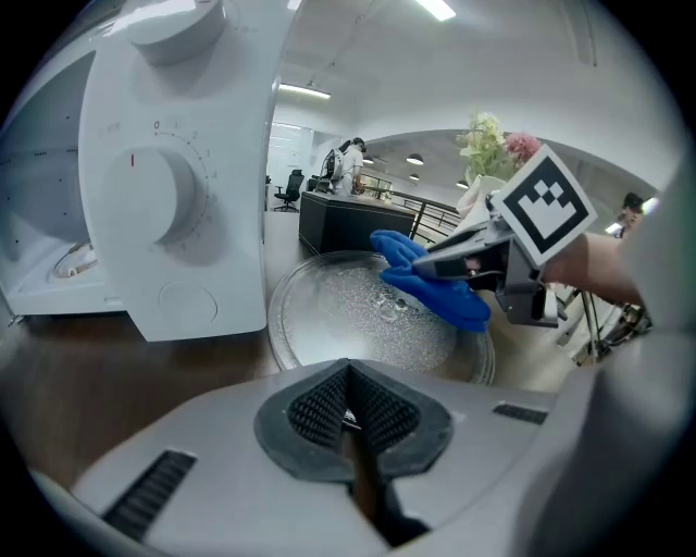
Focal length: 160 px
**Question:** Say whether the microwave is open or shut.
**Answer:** open

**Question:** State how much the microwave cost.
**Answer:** can't tell from the photo

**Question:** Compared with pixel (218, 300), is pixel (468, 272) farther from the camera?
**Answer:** yes

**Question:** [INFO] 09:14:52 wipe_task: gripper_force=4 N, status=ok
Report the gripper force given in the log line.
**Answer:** The logged gripper force is 4 N.

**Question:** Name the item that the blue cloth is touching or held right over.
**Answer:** the round glass plate

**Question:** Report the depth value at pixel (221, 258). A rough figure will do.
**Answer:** about 8 cm

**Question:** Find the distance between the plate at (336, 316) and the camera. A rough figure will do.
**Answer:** about 16 cm

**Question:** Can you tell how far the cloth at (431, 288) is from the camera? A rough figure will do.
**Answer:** about 18 cm

